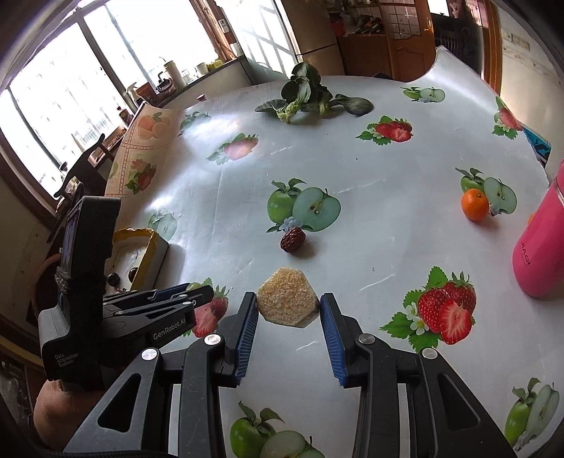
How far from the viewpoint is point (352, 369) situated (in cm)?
6.4

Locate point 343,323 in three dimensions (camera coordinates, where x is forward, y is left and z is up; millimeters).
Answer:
(85, -23, -34)

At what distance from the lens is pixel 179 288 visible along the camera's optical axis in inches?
8.21

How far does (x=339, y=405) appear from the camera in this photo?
13.8 cm

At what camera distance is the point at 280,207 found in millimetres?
272

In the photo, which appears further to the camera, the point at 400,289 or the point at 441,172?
the point at 441,172

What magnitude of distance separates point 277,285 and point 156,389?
8.6cm

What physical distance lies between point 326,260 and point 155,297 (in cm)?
17.8

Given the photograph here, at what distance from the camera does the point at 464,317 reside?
13.4 cm

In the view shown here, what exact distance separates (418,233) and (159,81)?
1.665 meters

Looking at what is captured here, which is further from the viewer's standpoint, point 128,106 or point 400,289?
point 128,106

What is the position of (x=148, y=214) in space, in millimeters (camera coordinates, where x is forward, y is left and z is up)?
(366, 278, 56)

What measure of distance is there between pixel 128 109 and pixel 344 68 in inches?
69.56

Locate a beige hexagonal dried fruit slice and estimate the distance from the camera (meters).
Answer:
[286,301], 0.117 meters

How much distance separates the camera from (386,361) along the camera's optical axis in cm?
6.0

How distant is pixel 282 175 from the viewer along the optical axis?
11.45 inches

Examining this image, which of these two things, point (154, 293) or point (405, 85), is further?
point (405, 85)

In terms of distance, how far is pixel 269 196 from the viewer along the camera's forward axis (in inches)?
11.16
